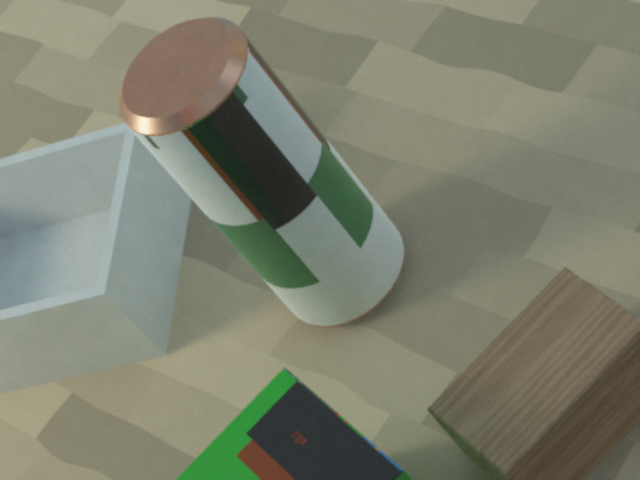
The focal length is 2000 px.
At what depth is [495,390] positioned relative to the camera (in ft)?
2.25

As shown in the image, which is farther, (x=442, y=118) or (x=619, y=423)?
(x=442, y=118)

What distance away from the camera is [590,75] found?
80.0 centimetres

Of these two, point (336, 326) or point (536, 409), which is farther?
point (336, 326)

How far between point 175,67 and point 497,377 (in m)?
0.16

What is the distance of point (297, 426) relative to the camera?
674 mm

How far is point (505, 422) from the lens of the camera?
675 mm

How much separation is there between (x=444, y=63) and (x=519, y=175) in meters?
0.08

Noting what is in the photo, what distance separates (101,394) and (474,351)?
0.17 m

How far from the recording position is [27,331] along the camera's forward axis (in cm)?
81.9

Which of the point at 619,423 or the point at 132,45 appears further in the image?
the point at 132,45

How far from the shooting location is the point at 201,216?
864mm

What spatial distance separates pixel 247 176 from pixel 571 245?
5.07 inches

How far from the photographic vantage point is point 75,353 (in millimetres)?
829

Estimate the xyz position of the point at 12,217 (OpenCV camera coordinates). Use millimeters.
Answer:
(-139, -10, 903)

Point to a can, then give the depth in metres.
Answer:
(261,170), 0.716 metres

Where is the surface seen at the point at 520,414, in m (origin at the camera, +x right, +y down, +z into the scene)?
(0.068, 0.059, 0.673)

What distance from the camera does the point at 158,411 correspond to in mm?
807
